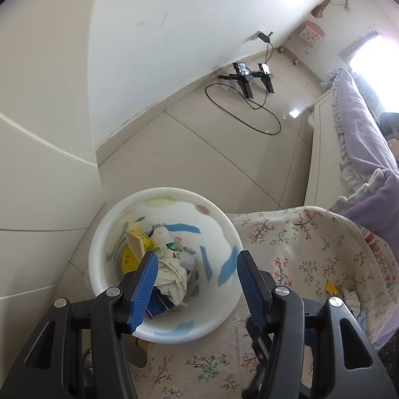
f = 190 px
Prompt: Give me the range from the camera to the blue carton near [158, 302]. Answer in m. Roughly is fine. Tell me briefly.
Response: The depth is 0.20 m.

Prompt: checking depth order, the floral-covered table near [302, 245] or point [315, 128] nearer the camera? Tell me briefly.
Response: It looks like the floral-covered table near [302, 245] is nearer.

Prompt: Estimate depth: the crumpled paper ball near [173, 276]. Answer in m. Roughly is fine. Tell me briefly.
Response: Its depth is about 0.22 m.

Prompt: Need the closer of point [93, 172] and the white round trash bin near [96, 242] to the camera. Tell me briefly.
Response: The closer one is the white round trash bin near [96, 242].

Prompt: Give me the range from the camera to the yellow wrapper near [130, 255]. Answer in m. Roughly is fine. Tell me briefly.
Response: It's about 0.27 m away.

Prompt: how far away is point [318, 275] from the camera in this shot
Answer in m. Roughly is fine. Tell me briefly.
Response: The depth is 0.24 m.

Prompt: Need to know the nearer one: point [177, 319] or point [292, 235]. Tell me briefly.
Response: I'd say point [177, 319].

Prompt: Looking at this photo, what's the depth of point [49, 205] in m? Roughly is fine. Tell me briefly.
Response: About 0.18 m.

